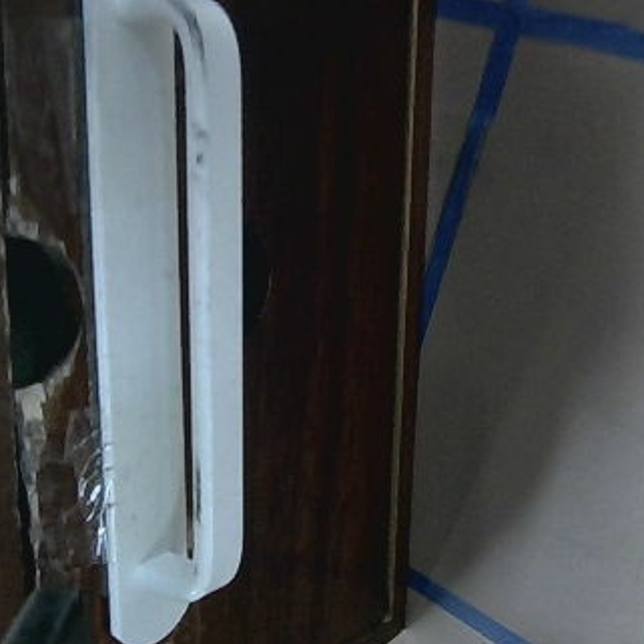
1. The white handle @ (133, 9) is to the right of the end effector, true?
[A] No
[B] Yes
[A]
2. How far in front of the tool tip does the white handle @ (133, 9) sit along the gripper's pointing direction, ignoring sideways offset?
[A] 176 mm
[B] 92 mm
[C] 48 mm
[B]
